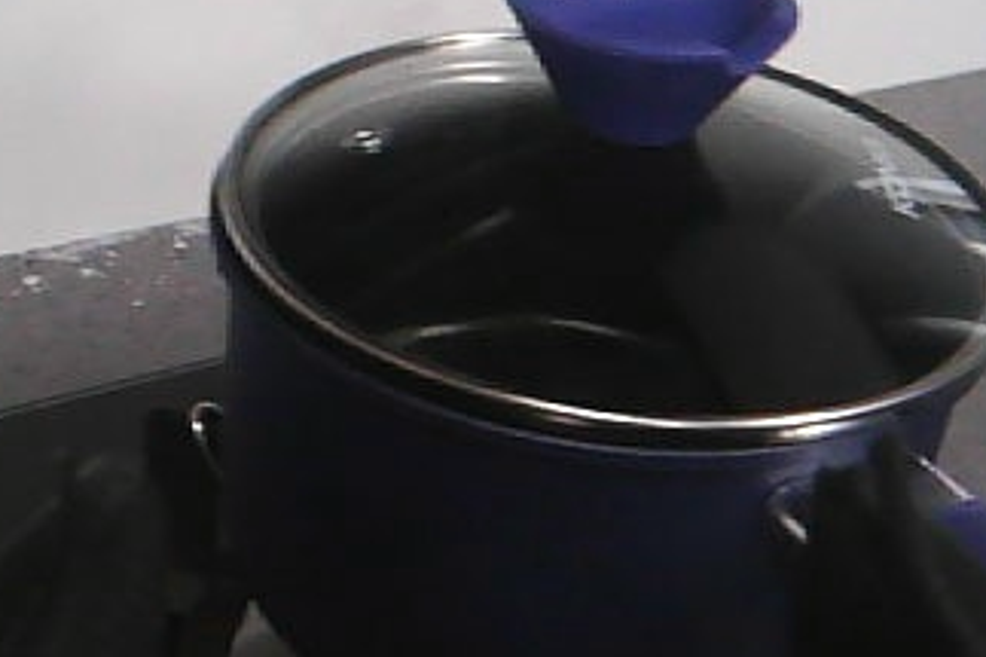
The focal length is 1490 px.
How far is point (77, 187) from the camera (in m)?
0.562
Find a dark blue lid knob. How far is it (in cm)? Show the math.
Location: (679, 16)
Edges: (532, 45), (783, 45)
Size in the image = 783 - 532 = 251 px
True size ≈ 4.9 cm
Distance from the camera = focal length × true size / size in the image = 1490 × 4.9 / 251 = 29.1 cm
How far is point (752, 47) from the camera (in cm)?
29.0
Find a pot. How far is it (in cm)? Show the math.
Location: (679, 291)
Edges: (214, 190), (774, 502)
Size in the image = √((774 - 214)² + (502 - 190)²) = 641 px
True size ≈ 12.8 cm
Distance from the camera = focal length × true size / size in the image = 1490 × 12.8 / 641 = 29.8 cm
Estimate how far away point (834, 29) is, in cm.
73.6
